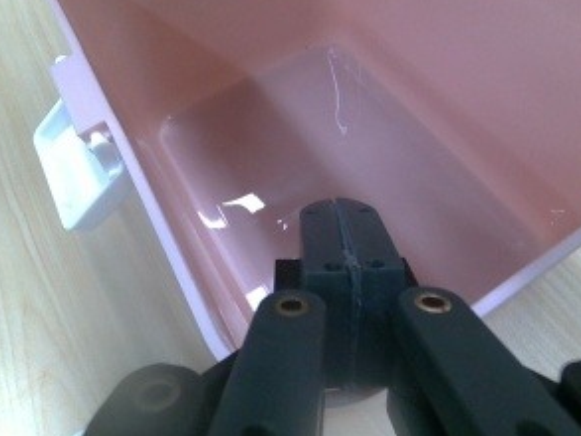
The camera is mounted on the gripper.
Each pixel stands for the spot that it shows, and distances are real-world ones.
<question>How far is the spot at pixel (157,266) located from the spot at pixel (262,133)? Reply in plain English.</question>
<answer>My estimate is 10.0 cm.</answer>
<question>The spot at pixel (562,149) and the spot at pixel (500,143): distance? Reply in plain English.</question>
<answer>Straight line: 3.6 cm.</answer>
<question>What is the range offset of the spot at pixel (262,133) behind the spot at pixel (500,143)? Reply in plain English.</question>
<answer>Around 3.7 cm deeper.</answer>
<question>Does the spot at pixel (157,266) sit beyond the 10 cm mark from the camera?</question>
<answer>Yes.</answer>
